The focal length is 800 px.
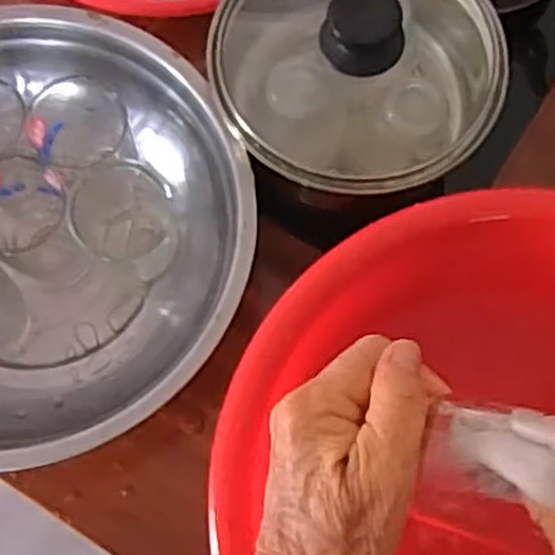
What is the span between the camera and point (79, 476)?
0.464 m

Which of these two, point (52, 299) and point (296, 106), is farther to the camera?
point (52, 299)

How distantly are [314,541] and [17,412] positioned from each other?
23.7 cm

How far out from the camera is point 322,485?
0.922 ft

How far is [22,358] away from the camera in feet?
1.588

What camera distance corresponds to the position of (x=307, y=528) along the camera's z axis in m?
0.283

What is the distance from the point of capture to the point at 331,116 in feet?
1.615

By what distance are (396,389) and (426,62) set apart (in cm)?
27.4

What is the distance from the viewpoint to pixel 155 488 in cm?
46.8

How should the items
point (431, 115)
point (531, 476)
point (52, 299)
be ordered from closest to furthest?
point (531, 476) < point (431, 115) < point (52, 299)

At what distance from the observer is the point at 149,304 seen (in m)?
0.486

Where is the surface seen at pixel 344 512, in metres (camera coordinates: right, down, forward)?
(0.023, 0.081, 0.277)

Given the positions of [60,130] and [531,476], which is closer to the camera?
[531,476]

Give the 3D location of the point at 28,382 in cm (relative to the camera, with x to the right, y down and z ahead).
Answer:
(-14.6, 6.2, 47.3)

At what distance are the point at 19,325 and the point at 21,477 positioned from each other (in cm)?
8.9

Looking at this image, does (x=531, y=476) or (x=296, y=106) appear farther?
(x=296, y=106)

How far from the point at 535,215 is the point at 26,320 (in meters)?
0.299

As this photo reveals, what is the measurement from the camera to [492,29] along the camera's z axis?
1.482ft

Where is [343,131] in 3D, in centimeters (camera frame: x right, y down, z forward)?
(4.0, -8.9, 49.4)

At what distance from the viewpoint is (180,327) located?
0.467m

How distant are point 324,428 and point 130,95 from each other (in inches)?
11.27

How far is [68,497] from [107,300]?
0.388 feet

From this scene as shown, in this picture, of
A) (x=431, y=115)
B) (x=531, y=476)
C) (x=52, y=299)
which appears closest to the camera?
(x=531, y=476)
